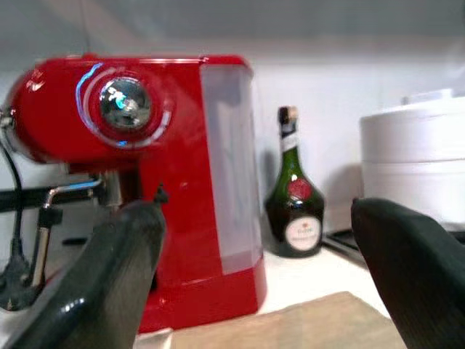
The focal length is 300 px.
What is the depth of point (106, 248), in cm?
6.4
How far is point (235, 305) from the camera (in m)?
0.319
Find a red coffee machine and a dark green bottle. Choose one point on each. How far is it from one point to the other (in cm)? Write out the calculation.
Red coffee machine: pixel (144, 166), depth ≈ 29.0 cm
Dark green bottle: pixel (293, 201), depth ≈ 45.9 cm
Difference in the image plane ≈ 18.6 cm
Depth difference = 45.9 - 29.0 = 16.9 cm
Total distance = √(difference in the image plane² + depth difference²) = √(18.6² + 16.9²) = 25.1 cm
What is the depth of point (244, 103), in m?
0.320
